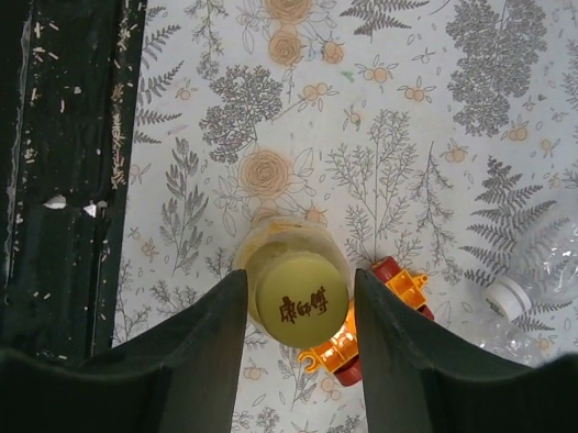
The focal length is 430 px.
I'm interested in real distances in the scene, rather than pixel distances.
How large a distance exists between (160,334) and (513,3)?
1.355 feet

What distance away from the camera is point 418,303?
33.2cm

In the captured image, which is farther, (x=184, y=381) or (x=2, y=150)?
(x=2, y=150)

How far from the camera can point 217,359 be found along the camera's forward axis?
98 mm

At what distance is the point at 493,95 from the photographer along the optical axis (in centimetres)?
36.4

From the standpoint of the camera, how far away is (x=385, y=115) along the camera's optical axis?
0.360 meters

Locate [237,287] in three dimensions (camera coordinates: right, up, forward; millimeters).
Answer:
(-15, -21, 128)

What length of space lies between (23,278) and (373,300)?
331 millimetres

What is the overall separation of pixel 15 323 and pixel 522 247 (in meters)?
0.420

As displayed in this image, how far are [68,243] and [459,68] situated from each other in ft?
1.165

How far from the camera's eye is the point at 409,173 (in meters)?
0.359

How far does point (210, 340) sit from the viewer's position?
9.2cm

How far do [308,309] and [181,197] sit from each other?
0.239 m

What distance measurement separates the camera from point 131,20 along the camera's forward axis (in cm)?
36.6

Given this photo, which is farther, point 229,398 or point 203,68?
point 203,68

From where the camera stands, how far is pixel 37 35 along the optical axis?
1.159ft

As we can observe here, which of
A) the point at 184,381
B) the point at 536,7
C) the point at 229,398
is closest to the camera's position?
the point at 184,381

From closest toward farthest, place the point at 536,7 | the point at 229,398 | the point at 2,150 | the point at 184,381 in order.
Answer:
1. the point at 184,381
2. the point at 229,398
3. the point at 2,150
4. the point at 536,7

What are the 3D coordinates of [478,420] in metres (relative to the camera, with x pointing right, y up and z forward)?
(0.022, -0.024, 0.049)

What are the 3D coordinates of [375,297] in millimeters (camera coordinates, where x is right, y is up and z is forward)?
(23, -21, 114)

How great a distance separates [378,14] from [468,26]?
0.260ft

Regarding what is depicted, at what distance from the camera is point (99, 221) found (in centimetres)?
35.2

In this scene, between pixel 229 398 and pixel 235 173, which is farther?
pixel 235 173
